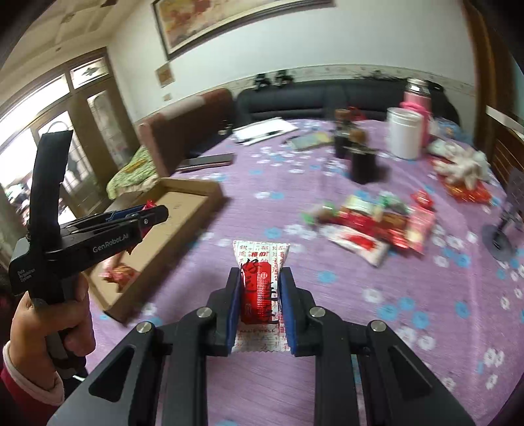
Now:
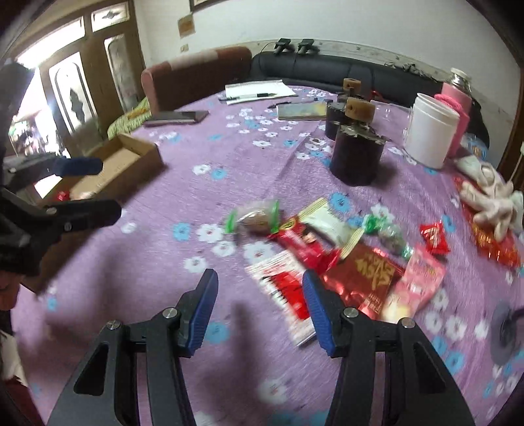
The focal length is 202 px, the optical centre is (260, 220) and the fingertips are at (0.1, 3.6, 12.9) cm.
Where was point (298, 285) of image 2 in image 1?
[360, 237]
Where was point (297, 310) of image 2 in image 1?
[366, 247]
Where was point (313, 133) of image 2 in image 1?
[327, 157]
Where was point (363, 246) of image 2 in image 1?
[384, 212]
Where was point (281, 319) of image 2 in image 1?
[359, 256]
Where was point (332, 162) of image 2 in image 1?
[349, 173]
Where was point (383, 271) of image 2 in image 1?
[399, 219]
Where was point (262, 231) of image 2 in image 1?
[327, 219]
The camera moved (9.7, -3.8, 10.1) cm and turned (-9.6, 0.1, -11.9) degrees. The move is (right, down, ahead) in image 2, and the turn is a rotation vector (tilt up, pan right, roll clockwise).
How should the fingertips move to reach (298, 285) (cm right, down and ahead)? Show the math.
Same point in image 1: (360, 237)
Lens distortion: small
Without the rotation = (360, 237) rotated by (9.6, -0.1, 11.9) degrees = (357, 223)
Disparity in y = 223 − 285 = -62 px
Pixels from centre = 223 − 220 = 3 px
Depth = (focal length × move down − pixels from centre × move ahead) / disparity = (202 × (-3.8) − 3 × 10.1) / (-62) = (-767.6 − 30.3) / (-62) = -797.9 / (-62) = 12.9 cm
Right of the camera ≈ 2.5 cm
Down from the camera ≈ 4.3 cm
Offset = (right, down, depth) − fingertips = (2.5, 4.3, 12.9) − (0.1, 3.6, 12.9) = (2.4, 0.7, 0.0) cm
Between the fingers? maybe
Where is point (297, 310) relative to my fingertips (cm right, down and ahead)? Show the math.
Same point in image 1: (366, 247)
Lens distortion: significant, but it mostly cancels in the depth
Without the rotation = (366, 247) rotated by (9.6, -0.1, 11.9) degrees = (360, 234)
Disparity in y = 234 − 310 = -76 px
Pixels from centre = 234 − 220 = 14 px
Depth = (focal length × move down − pixels from centre × move ahead) / disparity = (202 × (-3.8) − 14 × 10.1) / (-76) = (-767.6 − 141.4) / (-76) = -909 / (-76) = 12.0 cm
Right of the camera ≈ 2.4 cm
Down from the camera ≈ 5.8 cm
Offset = (right, down, depth) − fingertips = (2.4, 5.8, 12.0) − (0.1, 3.6, 12.9) = (2.3, 2.2, -0.9) cm
Between the fingers? no
